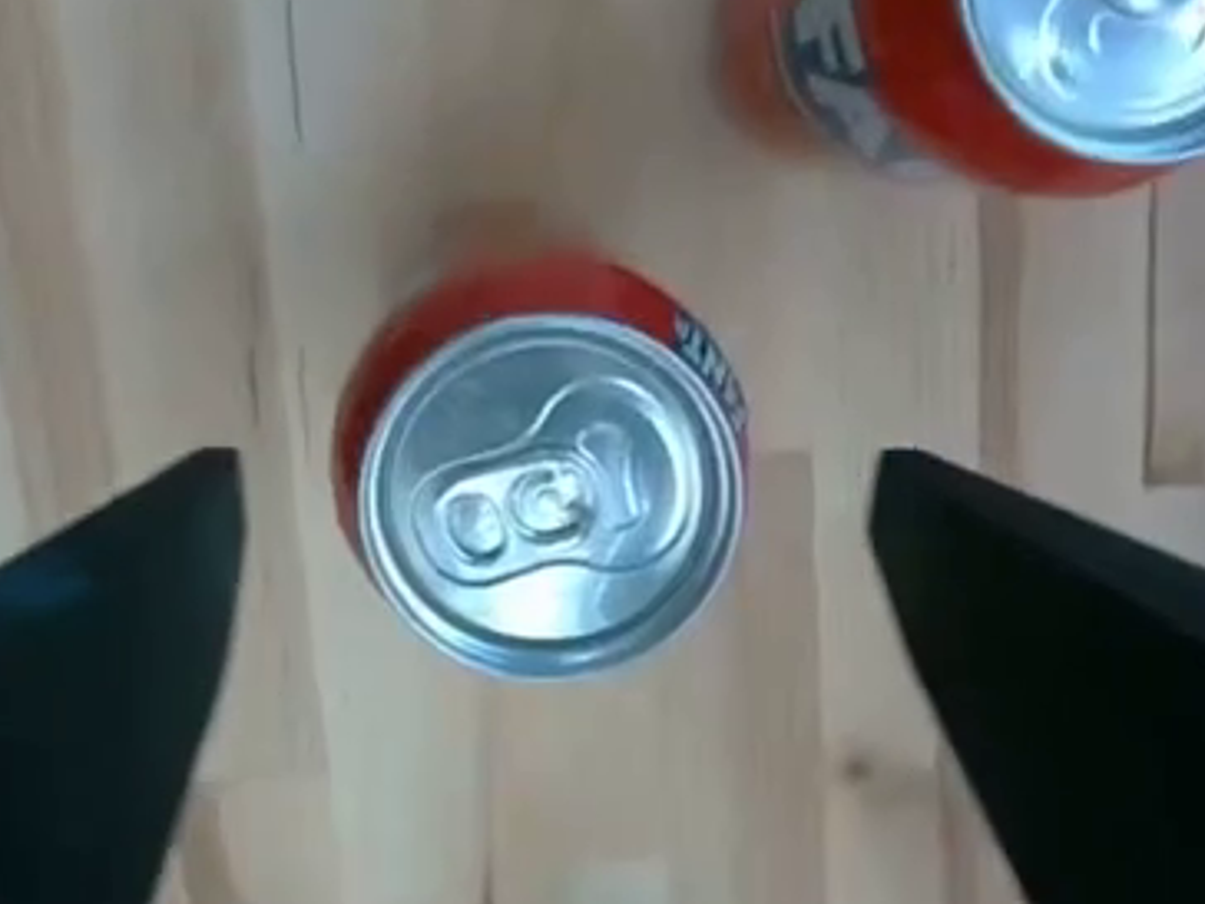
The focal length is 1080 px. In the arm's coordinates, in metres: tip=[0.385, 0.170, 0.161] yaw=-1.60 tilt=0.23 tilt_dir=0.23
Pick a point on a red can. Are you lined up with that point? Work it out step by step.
Red can: at (547, 495)
Where the gripper would land: (577, 410)
Gap right in the picture ≈ -0.004 m
Gap up in the picture ≈ -0.012 m
Picture right, in the arm's axes = (cos(yaw), sin(yaw)) = (cos(-1.60), sin(-1.60)) = (-0.029, -1.000)
Picture up, in the arm's axes = (-sin(yaw), cos(yaw)) = (1.000, -0.029)
Move = gap right * picture right + gap up * picture up = -0.004 * (-0.029, -1.000) + (-0.012) * (1.000, -0.029) = (-0.012, 0.004) m
Goal = tip + move = (0.385, 0.170) + (-0.012, 0.004) = (0.373, 0.174) m
Length of the move = sqrt((-0.012)^2 + 0.004^2) = 0.013 m
Lined up (within 0.02 m)? 0.013 < 0.02, so yes
